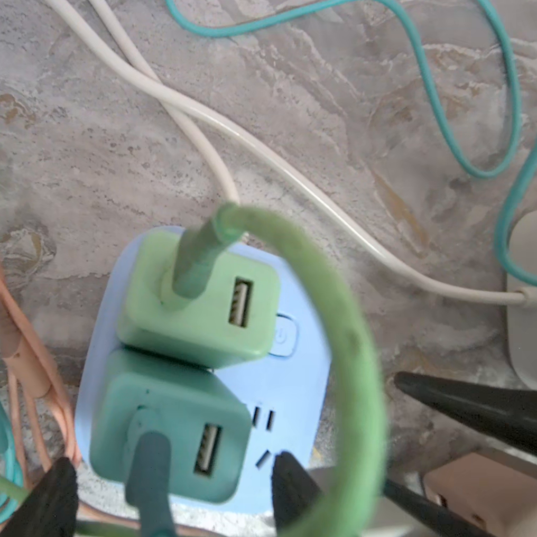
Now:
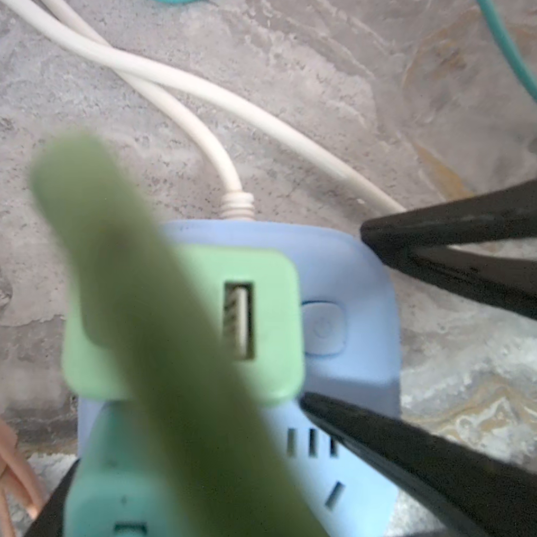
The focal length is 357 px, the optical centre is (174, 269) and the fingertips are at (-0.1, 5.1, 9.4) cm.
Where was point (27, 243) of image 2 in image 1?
[71, 212]
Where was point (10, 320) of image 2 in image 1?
[52, 273]
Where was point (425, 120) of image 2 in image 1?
[381, 154]
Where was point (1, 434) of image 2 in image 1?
[48, 361]
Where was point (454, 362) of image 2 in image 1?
[389, 337]
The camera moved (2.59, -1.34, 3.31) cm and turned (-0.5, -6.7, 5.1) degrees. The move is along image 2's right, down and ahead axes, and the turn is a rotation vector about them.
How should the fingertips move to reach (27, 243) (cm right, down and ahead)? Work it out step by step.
In image 1: (71, 212)
Lens distortion: small
Without the rotation = (71, 212) rotated by (0.5, 6.7, -5.1) degrees = (110, 218)
Shift in x = 110 - 27 = 83 px
Pixels from centre = 110 - 174 = -64 px
Depth = (focal length * move right - pixels from centre * move ahead) / shift = (357 * 2.59 - (-64) * 3.31) / 83 = (924.63 - (-211.84)) / 83 = 1136.47 / 83 = 13.7 cm
Right of the camera = (x - centre x) * depth / focal length = (27 - 174) * 13.7 / 357 = -5.6 cm
Down from the camera = (y - centre y) * depth / focal length = (243 - 269) * 13.7 / 357 = -1.0 cm
From the fingertips = (right, down, depth) - fingertips = (-5.6, -1.0, 13.7) - (-0.1, 5.1, 9.4) = (-5.5, -6.1, 4.3) cm
Between the fingers? no
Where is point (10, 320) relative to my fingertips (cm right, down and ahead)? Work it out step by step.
In image 1: (52, 273)
Lens distortion: small
Without the rotation = (52, 273) rotated by (0.5, 6.7, -5.1) degrees = (98, 278)
Shift in x = 98 - 10 = 88 px
Pixels from centre = 98 - 174 = -76 px
Depth = (focal length * move right - pixels from centre * move ahead) / shift = (357 * 2.59 - (-76) * 3.31) / 88 = (924.63 - (-251.56)) / 88 = 1176.19 / 88 = 13.4 cm
Right of the camera = (x - centre x) * depth / focal length = (10 - 174) * 13.4 / 357 = -6.2 cm
Down from the camera = (y - centre y) * depth / focal length = (320 - 269) * 13.4 / 357 = 1.9 cm
From the fingertips = (right, down, depth) - fingertips = (-6.2, 1.9, 13.4) - (-0.1, 5.1, 9.4) = (-6.1, -3.2, 4.0) cm
Between the fingers? no
